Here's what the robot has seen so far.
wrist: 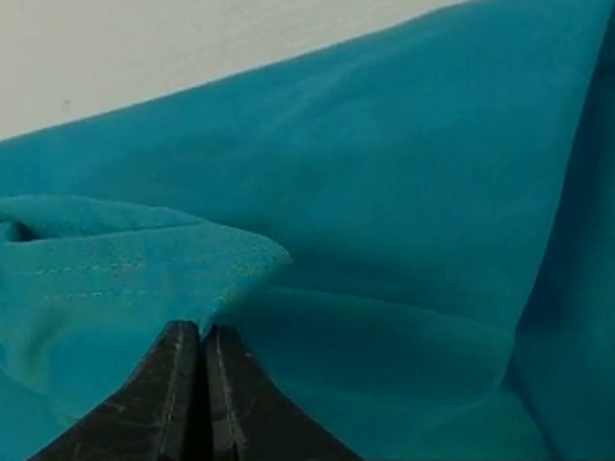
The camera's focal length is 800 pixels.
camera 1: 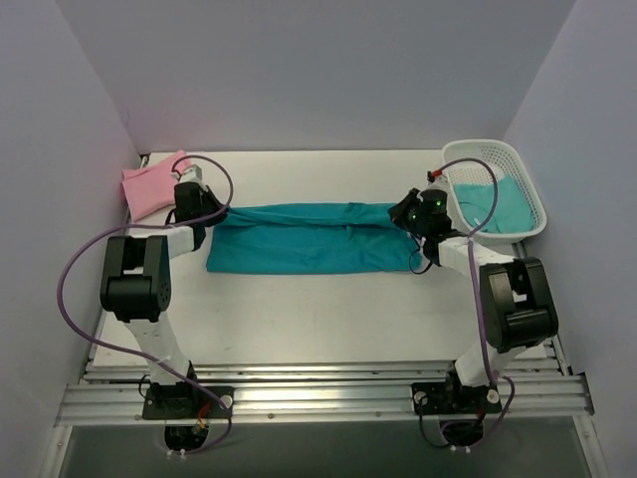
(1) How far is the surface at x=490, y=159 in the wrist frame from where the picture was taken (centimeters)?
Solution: The camera sees the surface at x=490, y=159 in the wrist frame at a depth of 22.4 cm.
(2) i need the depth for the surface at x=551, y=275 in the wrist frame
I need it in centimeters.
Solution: The surface at x=551, y=275 in the wrist frame lies at roughly 21.8 cm from the camera.
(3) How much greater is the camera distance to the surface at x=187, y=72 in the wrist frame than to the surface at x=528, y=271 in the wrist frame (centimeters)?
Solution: Seen from the camera, the surface at x=187, y=72 in the wrist frame lies further off than the surface at x=528, y=271 in the wrist frame by about 6.7 cm.
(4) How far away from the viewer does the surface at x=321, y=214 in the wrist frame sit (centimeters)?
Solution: From the lens, the surface at x=321, y=214 in the wrist frame is about 24.1 cm away.
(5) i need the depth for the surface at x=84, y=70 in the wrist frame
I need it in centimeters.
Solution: Looking through the camera, the surface at x=84, y=70 in the wrist frame is about 30.7 cm away.
